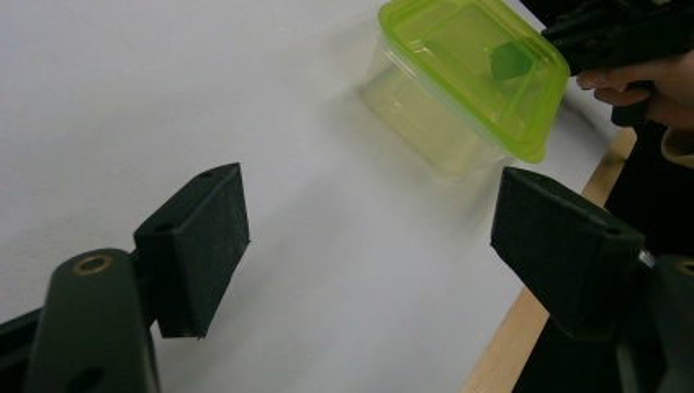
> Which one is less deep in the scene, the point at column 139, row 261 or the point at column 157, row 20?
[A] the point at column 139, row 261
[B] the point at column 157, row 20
[A]
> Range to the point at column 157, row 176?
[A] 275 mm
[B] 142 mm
[B]
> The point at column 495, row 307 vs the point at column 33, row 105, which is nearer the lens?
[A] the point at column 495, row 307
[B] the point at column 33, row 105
[B]
